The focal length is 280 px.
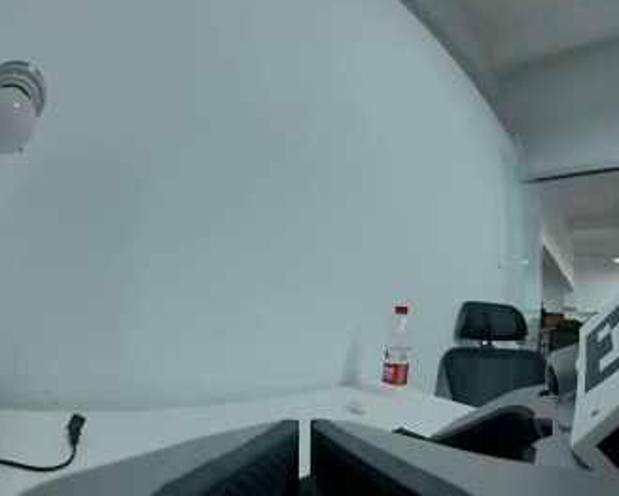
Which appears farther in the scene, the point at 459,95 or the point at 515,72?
the point at 515,72

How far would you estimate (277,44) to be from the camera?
26.28 inches

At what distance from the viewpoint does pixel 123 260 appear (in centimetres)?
42.9

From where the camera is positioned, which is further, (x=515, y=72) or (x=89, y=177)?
(x=515, y=72)

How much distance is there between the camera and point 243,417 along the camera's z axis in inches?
17.04

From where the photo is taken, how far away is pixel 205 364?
48.8 cm

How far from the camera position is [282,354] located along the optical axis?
0.591m

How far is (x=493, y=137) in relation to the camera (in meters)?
1.628

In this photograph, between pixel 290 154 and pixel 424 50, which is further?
pixel 424 50

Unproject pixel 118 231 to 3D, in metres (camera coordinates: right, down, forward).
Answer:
(-0.319, -0.033, 0.428)

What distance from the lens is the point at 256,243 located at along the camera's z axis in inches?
22.89

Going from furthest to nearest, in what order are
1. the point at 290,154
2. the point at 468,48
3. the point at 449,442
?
the point at 468,48 > the point at 290,154 > the point at 449,442

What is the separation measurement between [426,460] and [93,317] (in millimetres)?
505

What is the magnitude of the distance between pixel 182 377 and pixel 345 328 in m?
0.410

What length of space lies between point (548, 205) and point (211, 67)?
13.848 ft

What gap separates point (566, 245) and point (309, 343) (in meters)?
5.439

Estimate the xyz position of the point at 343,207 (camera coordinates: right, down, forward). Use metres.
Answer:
(0.088, -0.106, 0.738)

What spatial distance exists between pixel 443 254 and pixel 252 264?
0.799 m

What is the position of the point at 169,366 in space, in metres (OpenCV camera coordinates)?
(-0.250, 0.207, 0.449)

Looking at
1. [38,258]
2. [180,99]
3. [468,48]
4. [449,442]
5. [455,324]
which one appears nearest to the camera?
[449,442]

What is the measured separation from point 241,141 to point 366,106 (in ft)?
1.513

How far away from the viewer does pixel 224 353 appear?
51.2 cm

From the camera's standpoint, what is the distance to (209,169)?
0.536 metres
